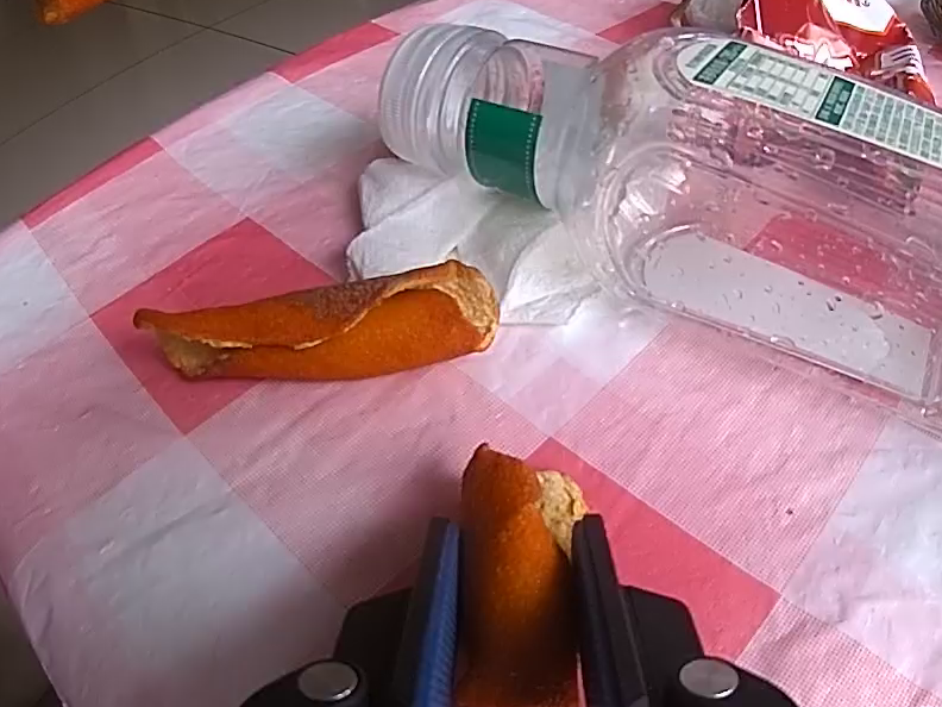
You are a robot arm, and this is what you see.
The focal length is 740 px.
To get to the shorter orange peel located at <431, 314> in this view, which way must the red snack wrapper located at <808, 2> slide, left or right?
Left
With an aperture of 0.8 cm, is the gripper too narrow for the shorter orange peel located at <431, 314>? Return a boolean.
True
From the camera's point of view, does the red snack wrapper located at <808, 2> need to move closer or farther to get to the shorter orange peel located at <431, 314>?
Closer
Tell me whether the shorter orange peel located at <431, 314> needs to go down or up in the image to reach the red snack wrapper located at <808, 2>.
Up
